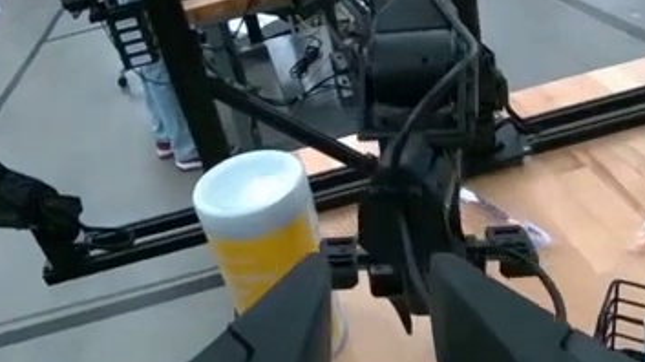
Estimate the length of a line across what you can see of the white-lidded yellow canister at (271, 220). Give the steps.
True span ≈ 9.8 cm
Edge pixels: (211, 244), (313, 204)
Span in pixels = √((313 − 211)² + (244 − 204)²) = 110 px
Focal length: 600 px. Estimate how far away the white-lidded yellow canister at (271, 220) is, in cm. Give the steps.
Depth = focal length × true span ÷ span in pixels = 600 × 9.8 ÷ 110 = 53.5 cm
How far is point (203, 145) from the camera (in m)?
0.76
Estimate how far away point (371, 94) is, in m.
0.43
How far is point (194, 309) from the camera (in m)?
1.97
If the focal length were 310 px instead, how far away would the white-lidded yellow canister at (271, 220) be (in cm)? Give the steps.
Depth = focal length × true span ÷ span in pixels = 310 × 9.8 ÷ 110 = 27.6 cm
